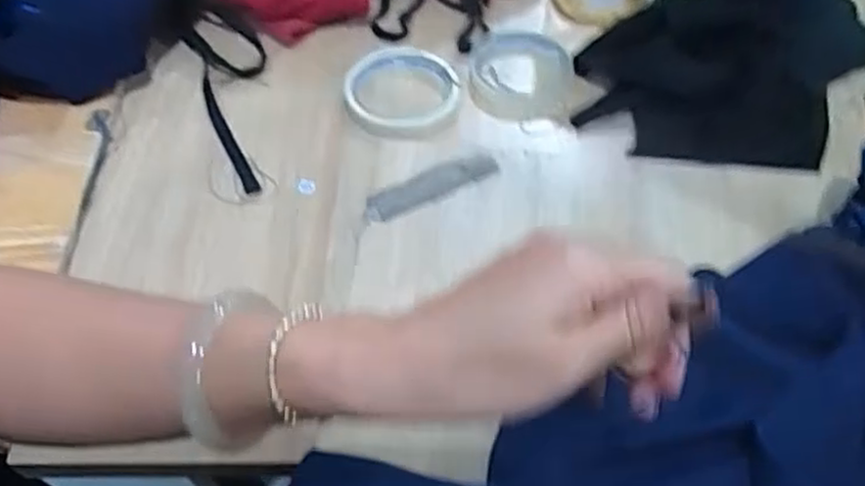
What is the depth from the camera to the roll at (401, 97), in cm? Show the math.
Edge pixels: (342, 92), (462, 92)
Real size across the view ≈ 9.8 cm
Size in pixels = 462 - 342 = 120 px
Focal length ≈ 730 px
Distance from the camera = focal length * real size / size in pixels = 730 * 9.8 / 120 = 59.6 cm
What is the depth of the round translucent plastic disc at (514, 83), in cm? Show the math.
Edge pixels: (467, 79), (574, 79)
Real size across the view ≈ 9.2 cm
Size in pixels = 574 - 467 = 107 px
Distance from the camera = focal length * real size / size in pixels = 730 * 9.2 / 107 = 62.8 cm
